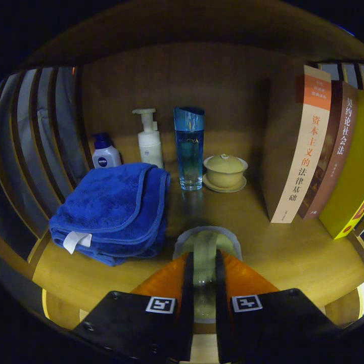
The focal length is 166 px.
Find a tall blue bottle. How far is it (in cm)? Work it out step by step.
Position in the image: (188, 147)
Opposite edges: (176, 148), (203, 148)
Size in the image = 203 - 176 = 27 px
Real size ≈ 5.0 cm
Depth = focal length × real size / size in the image = 166 × 5.0 / 27 = 30.7 cm
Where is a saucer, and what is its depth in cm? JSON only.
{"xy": [225, 190], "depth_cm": 33.2}
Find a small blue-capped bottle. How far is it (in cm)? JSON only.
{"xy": [105, 155], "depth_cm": 31.5}
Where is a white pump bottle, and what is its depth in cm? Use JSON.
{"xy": [149, 139], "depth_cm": 31.1}
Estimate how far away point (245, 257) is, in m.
0.21
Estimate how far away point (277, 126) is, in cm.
25.2
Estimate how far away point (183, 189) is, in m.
0.36
